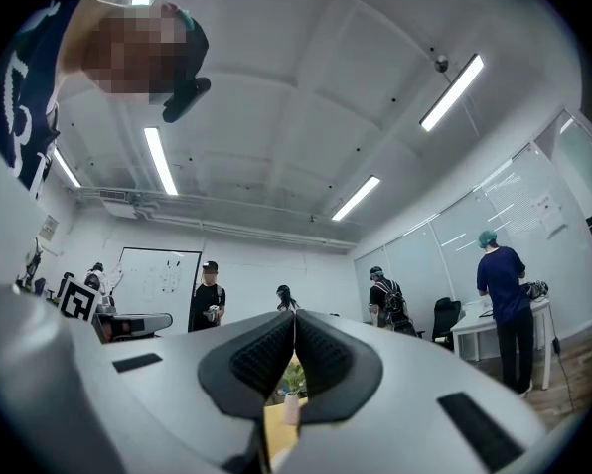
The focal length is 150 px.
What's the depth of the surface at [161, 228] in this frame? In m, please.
About 3.11 m from the camera.
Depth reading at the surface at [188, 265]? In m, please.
I'd estimate 1.37 m.
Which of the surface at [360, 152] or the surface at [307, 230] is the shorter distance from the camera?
The surface at [360, 152] is closer to the camera.
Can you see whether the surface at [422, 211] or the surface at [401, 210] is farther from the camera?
Probably the surface at [401, 210].
